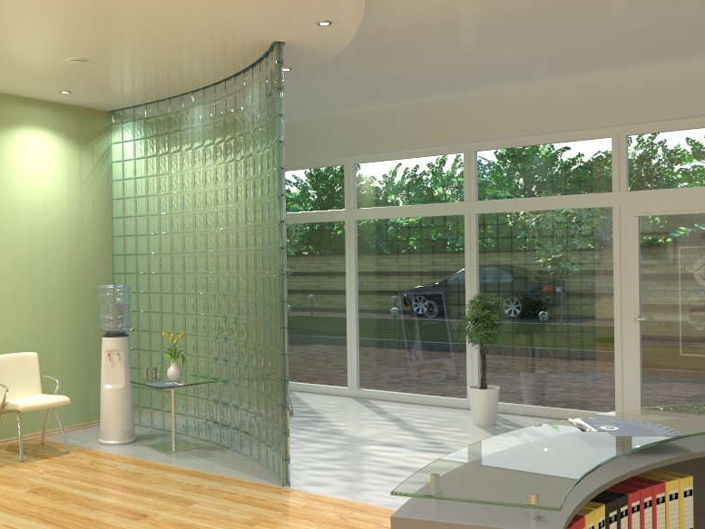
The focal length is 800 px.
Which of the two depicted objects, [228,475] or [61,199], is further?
[61,199]

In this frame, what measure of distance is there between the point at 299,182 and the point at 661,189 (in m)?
4.49

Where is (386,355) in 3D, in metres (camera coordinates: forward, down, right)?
(9.78, 1.10, 0.41)

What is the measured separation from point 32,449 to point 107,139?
3.32 meters

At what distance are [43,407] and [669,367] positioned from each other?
5890 mm

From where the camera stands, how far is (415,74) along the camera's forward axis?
7896 millimetres

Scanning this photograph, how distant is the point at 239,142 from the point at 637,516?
17.3 feet

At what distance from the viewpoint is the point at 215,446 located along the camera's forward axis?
24.2 ft

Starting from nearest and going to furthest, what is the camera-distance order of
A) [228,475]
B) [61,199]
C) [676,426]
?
[676,426] < [228,475] < [61,199]

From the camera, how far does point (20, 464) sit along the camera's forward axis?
6.77m

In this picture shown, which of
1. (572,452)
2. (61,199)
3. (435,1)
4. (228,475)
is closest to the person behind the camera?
(572,452)

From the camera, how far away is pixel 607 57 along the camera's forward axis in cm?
742

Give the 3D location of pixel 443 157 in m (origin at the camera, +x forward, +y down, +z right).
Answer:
(9.31, -1.23, 1.04)

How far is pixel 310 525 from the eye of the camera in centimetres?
515

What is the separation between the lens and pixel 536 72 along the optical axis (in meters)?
7.92

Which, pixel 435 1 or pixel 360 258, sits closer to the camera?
pixel 435 1

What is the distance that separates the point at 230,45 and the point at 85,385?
13.4ft

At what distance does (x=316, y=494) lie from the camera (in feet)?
19.1

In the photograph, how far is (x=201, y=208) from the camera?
24.9ft

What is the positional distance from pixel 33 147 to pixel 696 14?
599 cm

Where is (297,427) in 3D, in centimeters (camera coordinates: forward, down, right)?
(820, 167, -57)

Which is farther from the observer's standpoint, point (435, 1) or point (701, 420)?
point (435, 1)

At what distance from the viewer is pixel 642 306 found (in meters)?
8.10
